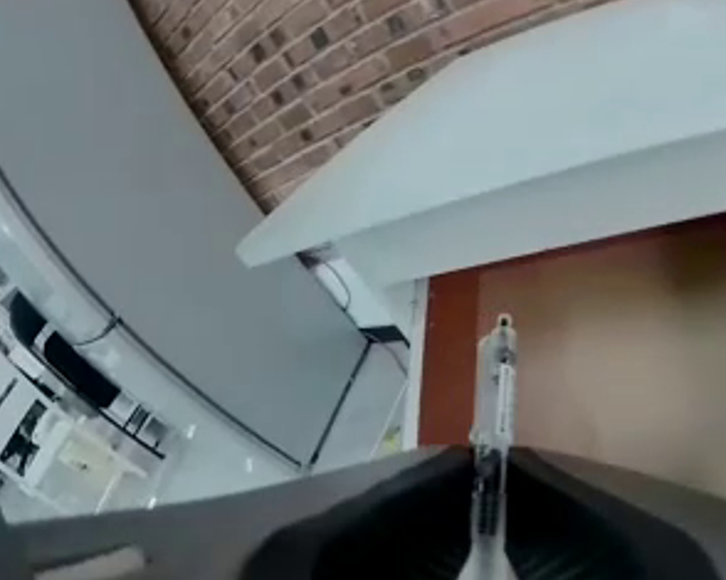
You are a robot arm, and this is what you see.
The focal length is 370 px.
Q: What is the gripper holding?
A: It's hard to tell, as a slim, clear and white piece sticks up at the gripper but may be part of it.
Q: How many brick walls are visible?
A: There is one brick wall visible.
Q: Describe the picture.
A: A tilted, wide-angle view shows a white ledge or tabletop above a reddish-brown surface, with a brick wall and a large grey panel behind, white and black furnishings at the left, and a dark gripper at the bottom.
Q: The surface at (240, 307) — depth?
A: 42.1 inches
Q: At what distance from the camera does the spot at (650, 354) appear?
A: 9.8 inches
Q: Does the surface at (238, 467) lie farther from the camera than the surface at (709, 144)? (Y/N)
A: Y
